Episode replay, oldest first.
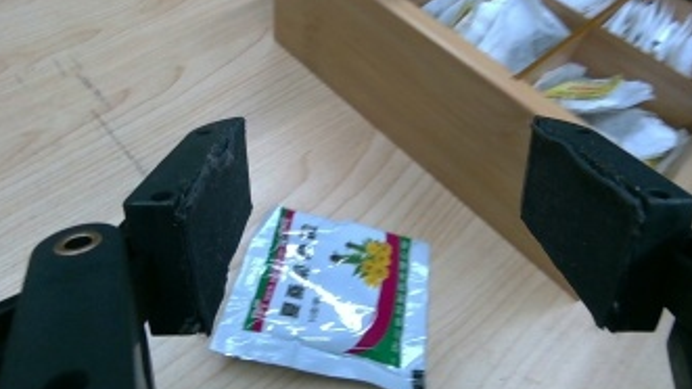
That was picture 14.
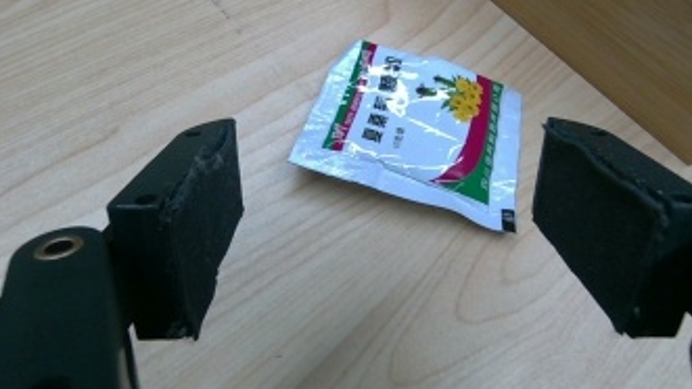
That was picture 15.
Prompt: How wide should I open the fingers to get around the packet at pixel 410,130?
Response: 8.1cm

